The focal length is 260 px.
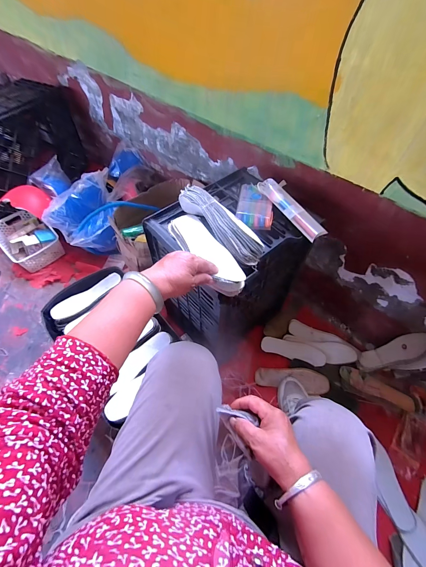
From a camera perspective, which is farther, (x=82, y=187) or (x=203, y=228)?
(x=82, y=187)

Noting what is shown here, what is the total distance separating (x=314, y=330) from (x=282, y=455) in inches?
27.08

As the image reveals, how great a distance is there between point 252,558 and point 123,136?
140.1cm

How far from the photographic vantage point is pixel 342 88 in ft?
1.77

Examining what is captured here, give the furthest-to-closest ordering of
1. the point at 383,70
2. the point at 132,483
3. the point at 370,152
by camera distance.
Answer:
the point at 370,152
the point at 383,70
the point at 132,483

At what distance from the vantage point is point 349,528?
28.8cm

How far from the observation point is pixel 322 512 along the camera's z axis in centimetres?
29.4

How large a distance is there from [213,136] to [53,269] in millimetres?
831

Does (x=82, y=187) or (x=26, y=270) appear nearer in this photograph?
(x=82, y=187)

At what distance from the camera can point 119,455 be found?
39.9cm

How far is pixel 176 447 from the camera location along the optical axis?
15.70 inches

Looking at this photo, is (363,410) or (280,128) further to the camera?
(363,410)

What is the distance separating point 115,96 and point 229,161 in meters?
0.60

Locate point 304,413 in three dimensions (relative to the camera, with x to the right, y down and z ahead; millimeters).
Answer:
(145, 207, 417)

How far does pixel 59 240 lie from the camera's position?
1.09 metres

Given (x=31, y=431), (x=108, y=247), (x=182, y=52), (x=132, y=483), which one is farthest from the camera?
(x=182, y=52)

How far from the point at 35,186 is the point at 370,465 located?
141.8 cm

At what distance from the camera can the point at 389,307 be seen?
80.2cm

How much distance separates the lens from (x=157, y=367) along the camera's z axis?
1.475ft

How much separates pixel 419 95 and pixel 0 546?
791mm

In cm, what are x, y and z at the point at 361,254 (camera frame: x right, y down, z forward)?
(42.8, -8.6, 75.5)

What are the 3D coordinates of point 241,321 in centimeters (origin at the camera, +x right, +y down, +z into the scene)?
(8.7, 11.4, 78.8)

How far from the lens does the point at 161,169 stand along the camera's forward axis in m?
1.16
